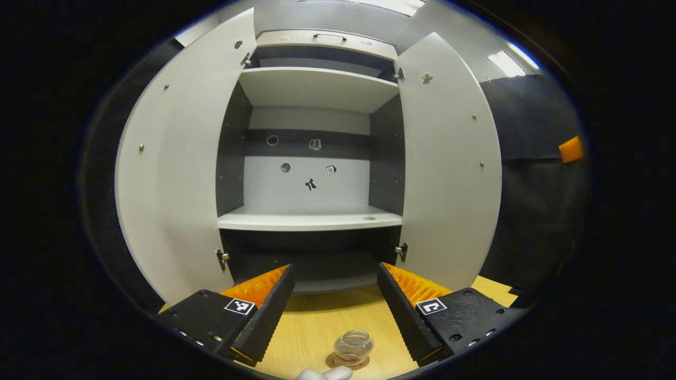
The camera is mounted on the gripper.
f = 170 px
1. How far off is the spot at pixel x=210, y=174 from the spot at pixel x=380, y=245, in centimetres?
51.7 centimetres.
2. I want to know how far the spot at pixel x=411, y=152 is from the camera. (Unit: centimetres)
38.3 centimetres.
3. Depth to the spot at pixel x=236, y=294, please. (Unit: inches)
3.1 inches.
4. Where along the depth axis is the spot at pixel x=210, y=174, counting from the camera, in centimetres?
26.9 centimetres.
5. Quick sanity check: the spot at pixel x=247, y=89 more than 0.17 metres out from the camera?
Yes.
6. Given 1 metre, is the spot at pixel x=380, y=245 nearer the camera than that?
Yes.
